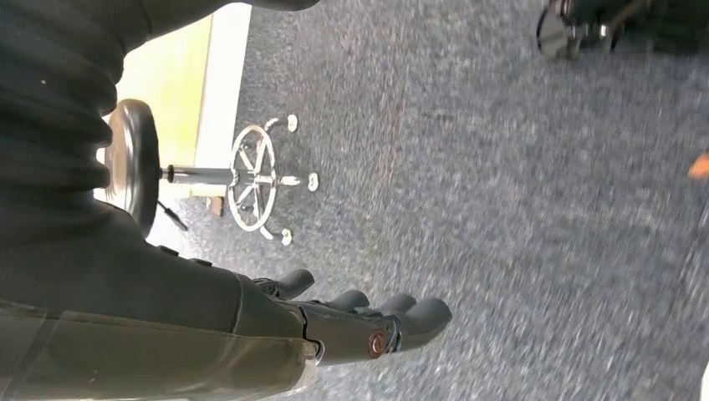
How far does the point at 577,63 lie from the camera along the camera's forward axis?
44.0 cm

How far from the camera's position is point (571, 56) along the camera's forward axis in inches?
17.48

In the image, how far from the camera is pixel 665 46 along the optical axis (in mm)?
379

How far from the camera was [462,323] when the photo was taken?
0.548 metres
